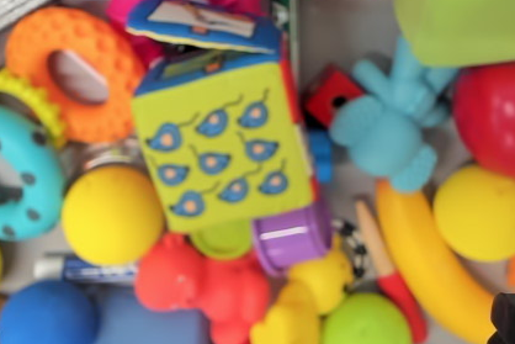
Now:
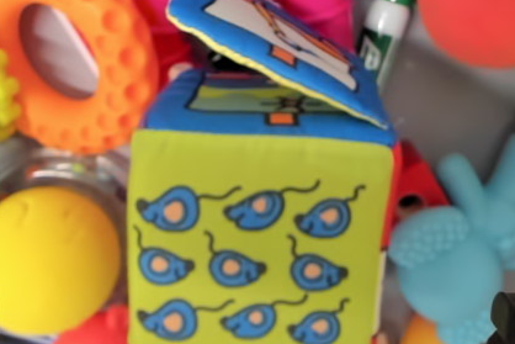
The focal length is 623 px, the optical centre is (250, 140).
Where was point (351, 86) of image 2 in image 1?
[248, 35]
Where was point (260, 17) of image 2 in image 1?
[186, 12]
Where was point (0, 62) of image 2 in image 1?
[43, 95]
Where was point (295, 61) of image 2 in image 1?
[207, 31]
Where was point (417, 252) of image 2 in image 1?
[350, 132]
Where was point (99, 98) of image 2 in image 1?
[111, 98]
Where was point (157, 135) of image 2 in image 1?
[142, 98]
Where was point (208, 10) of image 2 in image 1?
[150, 17]
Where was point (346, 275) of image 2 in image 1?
[278, 145]
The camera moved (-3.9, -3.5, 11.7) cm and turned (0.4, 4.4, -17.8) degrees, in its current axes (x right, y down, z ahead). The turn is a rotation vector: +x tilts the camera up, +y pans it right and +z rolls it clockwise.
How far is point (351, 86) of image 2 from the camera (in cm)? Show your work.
Match in image 1: (248, 35)
Lens distortion: small
With the camera's turn undone = (248, 35) rotated by (-0.4, -4.4, 17.8) degrees = (232, 36)
Parallax in x = 232 - 351 = -119 px
Pixels from centre = 232 - 250 = -18 px
Depth = (focal length * move right - pixels from centre * move ahead) / parallax = (623 * (-3.9) - (-18) * 11.7) / (-119) = (-2429.7 - (-210.6)) / (-119) = -2219.1 / (-119) = 18.6 cm
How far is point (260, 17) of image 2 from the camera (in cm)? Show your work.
Match in image 1: (186, 12)
Lens distortion: small
With the camera's turn undone = (186, 12) rotated by (-0.4, -4.4, 17.8) degrees = (180, -6)
Parallax in x = 180 - 260 = -80 px
Pixels from centre = 180 - 250 = -70 px
Depth = (focal length * move right - pixels from centre * move ahead) / parallax = (623 * (-3.9) - (-70) * 11.7) / (-80) = (-2429.7 - (-819)) / (-80) = -1610.7 / (-80) = 20.1 cm
